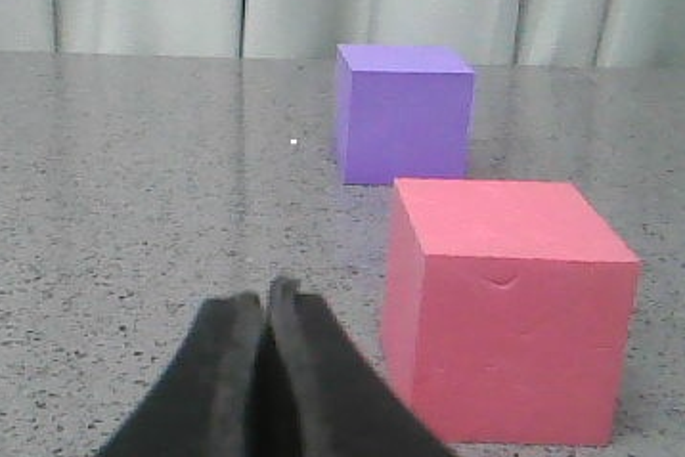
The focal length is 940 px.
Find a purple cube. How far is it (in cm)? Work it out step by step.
Pixel: (402, 96)
Edge pixels: (338, 113), (470, 117)
Size in pixels = sqrt((470 - 338)^2 + (117 - 113)^2) = 132 px
Physical size ≈ 6.5 cm
Depth = focal length * physical size / size in pixels = 940 * 6.5 / 132 = 46.3 cm
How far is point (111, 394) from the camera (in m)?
0.29
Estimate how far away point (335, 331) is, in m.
0.11
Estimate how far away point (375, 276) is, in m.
0.38
